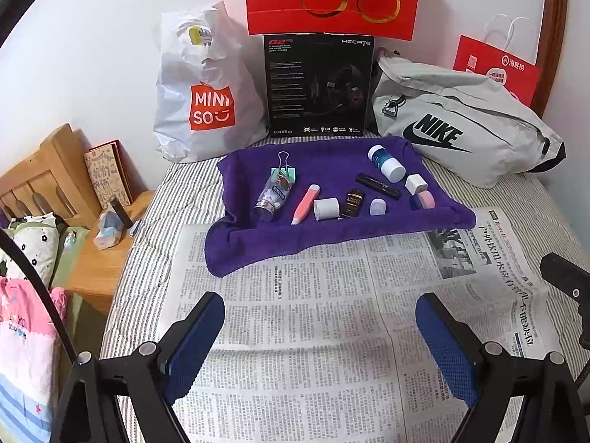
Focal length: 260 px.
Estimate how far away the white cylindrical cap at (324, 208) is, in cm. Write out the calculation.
True span ≈ 3.7 cm
Endpoints: (313, 210), (339, 207)
Apparent span = √((339 - 313)² + (210 - 207)²) = 26 px
Distance from the camera = focal length × true span / apparent span = 260 × 3.7 / 26 = 37.0 cm
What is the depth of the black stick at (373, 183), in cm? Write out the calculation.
True span ≈ 8.2 cm
Endpoints: (356, 175), (399, 196)
Apparent span = √((399 - 356)² + (196 - 175)²) = 48 px
Distance from the camera = focal length × true span / apparent span = 260 × 8.2 / 48 = 44.4 cm
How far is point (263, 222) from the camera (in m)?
0.367
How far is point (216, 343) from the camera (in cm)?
24.6
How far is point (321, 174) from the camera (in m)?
0.443
